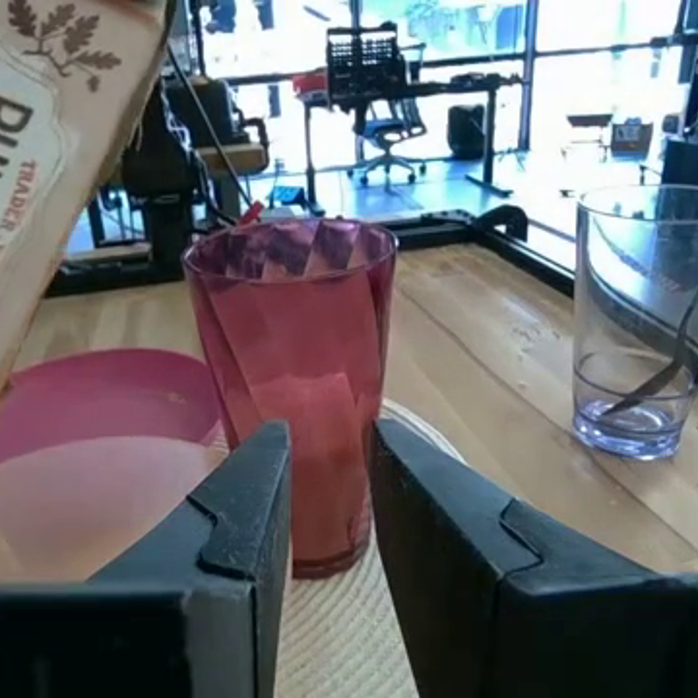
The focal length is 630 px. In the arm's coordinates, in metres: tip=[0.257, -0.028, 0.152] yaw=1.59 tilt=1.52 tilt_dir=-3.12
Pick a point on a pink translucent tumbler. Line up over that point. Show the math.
Pink translucent tumbler: at (317, 254)
Spot straight below the gripper: below the picture
Error right in the picture ≈ 0.005 m
Error up in the picture ≈ 0.195 m
Picture right, in the arm's axes = (cos(yaw), sin(yaw)) = (cos(1.59), sin(1.59)) = (-0.019, 1.000)
Picture up, in the arm's axes = (-sin(yaw), cos(yaw)) = (-1.000, -0.019)
Move = error right × picture right + error up × picture up = 0.005 × (-0.019, 1.000) + 0.195 × (-1.000, -0.019) = (-0.195, 0.001) m
Goal = tip + move = (0.257, -0.028) + (-0.195, 0.001) = (0.062, -0.027) m
Length of the move = √((-0.195)² + 0.001²) = 0.195 m
Lined up before moving (within 0.02 m)? 0.195 ≥ 0.02, so no
